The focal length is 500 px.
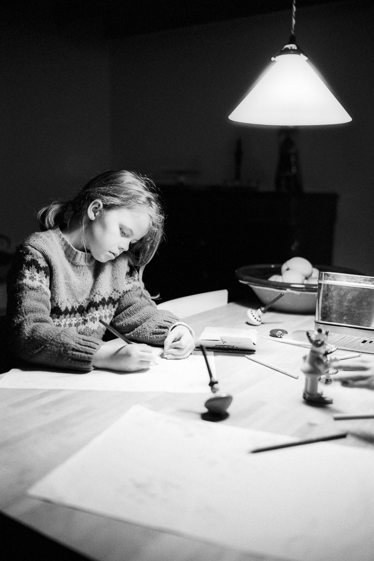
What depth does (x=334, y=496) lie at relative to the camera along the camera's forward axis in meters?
0.63

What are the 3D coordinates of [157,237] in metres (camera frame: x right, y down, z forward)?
(-0.09, -0.14, 1.58)

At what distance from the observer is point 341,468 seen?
696 millimetres

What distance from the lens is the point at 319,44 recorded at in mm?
2074

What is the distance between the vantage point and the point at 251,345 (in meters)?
1.22

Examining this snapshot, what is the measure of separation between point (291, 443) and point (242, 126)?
1.86 m

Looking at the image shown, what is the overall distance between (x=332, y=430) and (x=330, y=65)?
1717mm

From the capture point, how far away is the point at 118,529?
1.82 feet

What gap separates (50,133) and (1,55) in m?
0.48

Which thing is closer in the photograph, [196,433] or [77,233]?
[196,433]

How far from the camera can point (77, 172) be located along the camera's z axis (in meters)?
3.19

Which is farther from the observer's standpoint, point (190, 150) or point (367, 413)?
point (190, 150)

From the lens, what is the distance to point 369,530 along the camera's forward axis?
57cm

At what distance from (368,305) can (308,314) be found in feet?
1.26

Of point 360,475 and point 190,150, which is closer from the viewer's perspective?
point 360,475

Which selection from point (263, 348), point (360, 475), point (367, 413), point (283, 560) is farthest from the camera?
point (263, 348)

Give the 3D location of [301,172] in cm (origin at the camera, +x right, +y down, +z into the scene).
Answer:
(51, -48, 220)

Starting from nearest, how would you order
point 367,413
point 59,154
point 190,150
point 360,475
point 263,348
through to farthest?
point 360,475, point 367,413, point 263,348, point 190,150, point 59,154

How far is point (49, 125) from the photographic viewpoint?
2.98m

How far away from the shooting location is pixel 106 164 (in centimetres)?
308

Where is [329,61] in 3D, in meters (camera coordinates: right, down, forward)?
(0.59, -0.91, 2.05)

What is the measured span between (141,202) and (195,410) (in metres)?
0.71

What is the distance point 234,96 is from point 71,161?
1.23 m
